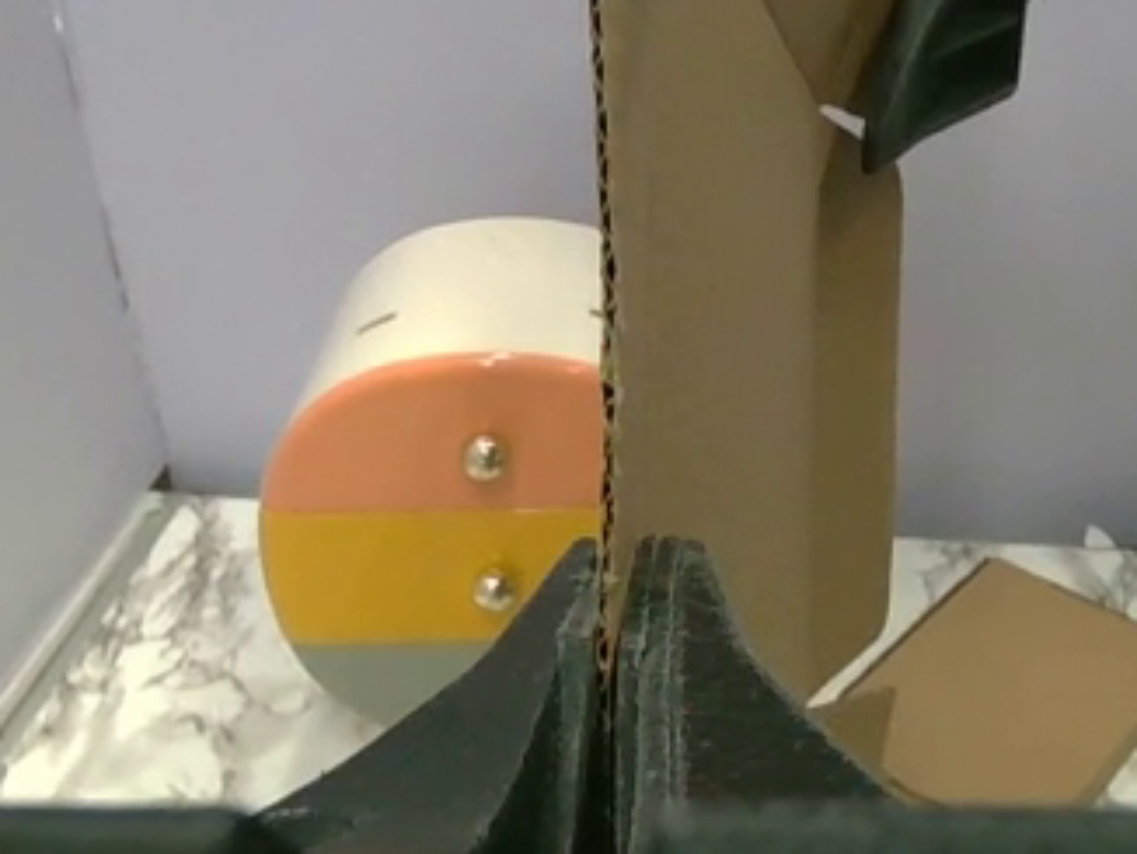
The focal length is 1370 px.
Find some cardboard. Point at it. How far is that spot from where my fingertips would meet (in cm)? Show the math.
Where the fingertips would meet: pixel (630, 568), depth ≈ 14.9 cm
Cardboard: pixel (1020, 691), depth ≈ 74.9 cm
Forward = object depth − fingertip depth = 74.9 − 14.9 = 60.0 cm
Right of the fingertips ≈ 18.5 cm
Down from the fingertips ≈ 14.2 cm
Total distance = √(forward² + right² + down²) = √(60.0² + 18.5² + 14.2²) = 64.4 cm
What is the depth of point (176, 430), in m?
0.992
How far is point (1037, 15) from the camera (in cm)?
78.0
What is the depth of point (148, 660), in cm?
81.8
